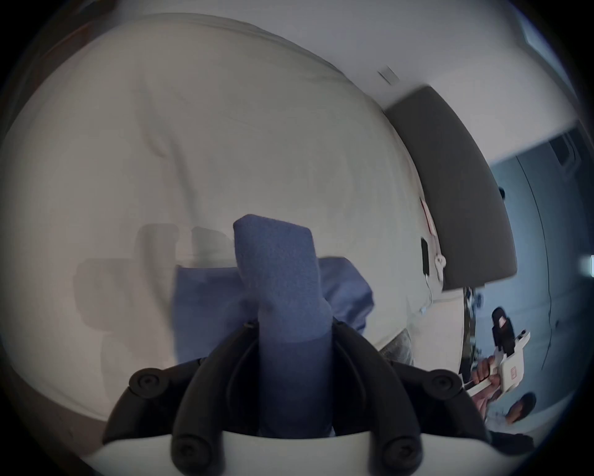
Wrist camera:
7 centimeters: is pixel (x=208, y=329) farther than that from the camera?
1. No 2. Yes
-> 2.
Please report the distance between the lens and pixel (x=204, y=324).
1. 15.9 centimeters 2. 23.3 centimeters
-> 1.
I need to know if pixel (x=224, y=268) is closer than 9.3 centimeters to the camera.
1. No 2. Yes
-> 1.
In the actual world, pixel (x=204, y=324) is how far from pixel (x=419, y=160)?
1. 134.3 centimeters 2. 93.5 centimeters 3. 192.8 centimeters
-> 1.
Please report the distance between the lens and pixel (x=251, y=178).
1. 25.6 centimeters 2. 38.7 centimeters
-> 1.
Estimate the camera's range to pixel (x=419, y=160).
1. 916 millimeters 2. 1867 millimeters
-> 1.
